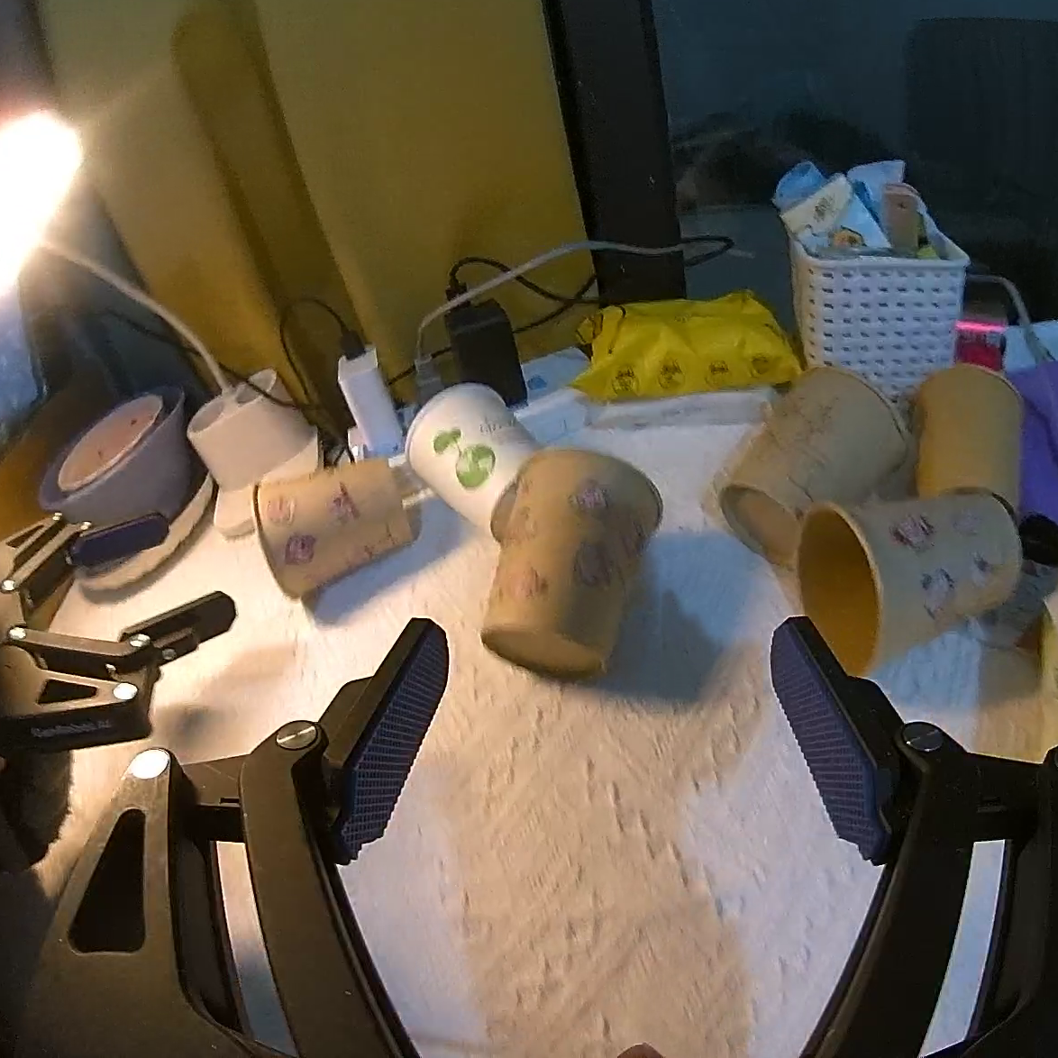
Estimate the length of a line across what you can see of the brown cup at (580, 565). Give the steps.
Real span ≈ 5.6 cm
Edge pixels: (502, 545), (635, 579)
Span in pixels = √((635 − 502)² + (579 − 545)²) = 137 px
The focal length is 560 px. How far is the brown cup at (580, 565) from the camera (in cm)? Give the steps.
Depth = focal length × real span / span in pixels = 560 × 5.6 / 137 = 22.9 cm
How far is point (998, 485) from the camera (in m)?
0.207
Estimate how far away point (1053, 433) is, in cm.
24.2
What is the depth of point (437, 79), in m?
0.251
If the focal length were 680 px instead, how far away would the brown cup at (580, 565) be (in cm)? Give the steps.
Depth = focal length × real span / span in pixels = 680 × 5.6 / 137 = 27.8 cm
